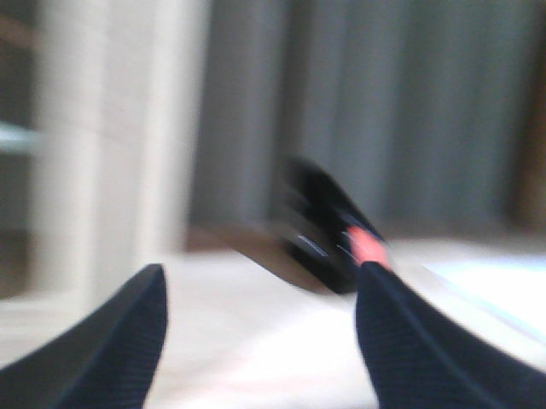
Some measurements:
Calculate the distance from the spot at pixel (282, 310) to the spot at pixel (142, 275). In mm, please. Just the number.
=> 260
What's the camera's distance to the spot at pixel (473, 314), in mm? Just the number.
=> 366
When you look at this photo, can you tell me which of the two, the spot at pixel (92, 380) or the spot at pixel (319, 377), is positioned farther away from the camera that took it?
=> spot at pixel (319, 377)
So how far away from us is the spot at pixel (371, 232) in this picture, in mm? Just the number.
=> 376
Could you estimate how far the spot at pixel (282, 310) is from the camera, in mm? Just the number.
=> 348
Tell me the distance from the viewpoint to the spot at pixel (284, 284). In mm, please. Just the number.
=> 408
